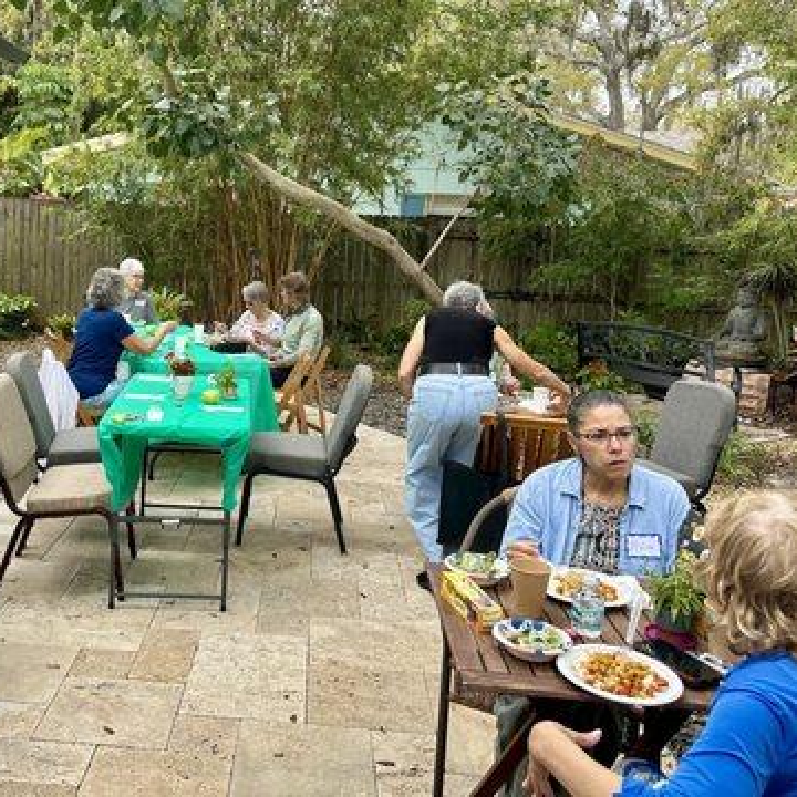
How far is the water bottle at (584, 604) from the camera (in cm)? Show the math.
Opposite edges: (588, 576), (585, 640)
Physical size ≈ 14.9 cm
Size in pixels = √((588 − 585)² + (640 − 576)²) = 64 px
Focal length ≈ 1080 px
Depth = focal length × physical size ÷ size in pixels = 1080 × 14.9 ÷ 64 = 251.4 cm
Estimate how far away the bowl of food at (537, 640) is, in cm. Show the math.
Opposite edges: (490, 633), (573, 642)
Physical size ≈ 18.6 cm
Size in pixels = √((573 − 490)² + (642 − 633)²) = 83 px
Depth = focal length × physical size ÷ size in pixels = 1080 × 18.6 ÷ 83 = 242.0 cm
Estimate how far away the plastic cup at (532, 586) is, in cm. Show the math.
Opposite edges: (529, 555), (528, 617)
Physical size ≈ 14.8 cm
Size in pixels = √((529 − 528)² + (617 − 555)²) = 62 px
Depth = focal length × physical size ÷ size in pixels = 1080 × 14.8 ÷ 62 = 257.8 cm
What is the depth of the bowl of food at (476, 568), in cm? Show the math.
Opposite edges: (445, 566), (508, 569)
Physical size ≈ 16.5 cm
Size in pixels = √((508 − 445)² + (569 − 566)²) = 63 px
Depth = focal length × physical size ÷ size in pixels = 1080 × 16.5 ÷ 63 = 282.9 cm
